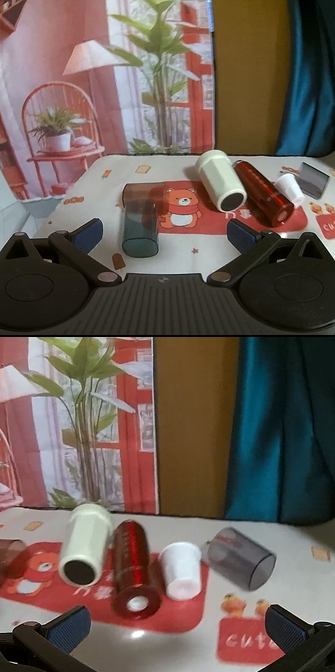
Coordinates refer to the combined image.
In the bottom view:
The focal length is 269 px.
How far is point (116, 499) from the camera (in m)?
0.85
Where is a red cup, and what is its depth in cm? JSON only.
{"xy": [134, 570], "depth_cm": 36.0}
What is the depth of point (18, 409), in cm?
66.7
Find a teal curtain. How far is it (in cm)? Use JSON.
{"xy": [316, 418], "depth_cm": 38.4}
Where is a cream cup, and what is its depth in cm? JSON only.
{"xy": [83, 544], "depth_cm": 39.5}
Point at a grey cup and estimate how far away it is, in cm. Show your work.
Location: (241, 558)
Edge pixels: (226, 579), (252, 539)
Apparent size = √((252 - 226)² + (579 - 539)²) = 48 px
Physical size ≈ 7.5 cm
Distance from the camera = focal length × physical size / apparent size = 269 × 7.5 / 48 = 42.0 cm
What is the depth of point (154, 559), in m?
0.48
